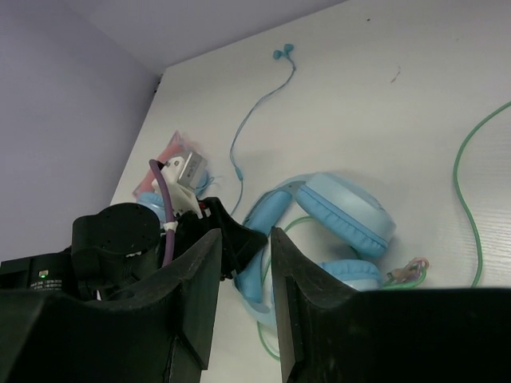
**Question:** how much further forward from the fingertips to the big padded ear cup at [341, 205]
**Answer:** The along-axis distance from the fingertips to the big padded ear cup at [341, 205] works out to 4.1 inches.

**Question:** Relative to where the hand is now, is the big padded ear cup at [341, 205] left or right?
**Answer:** With the gripper as reference, the big padded ear cup at [341, 205] sits to the right.

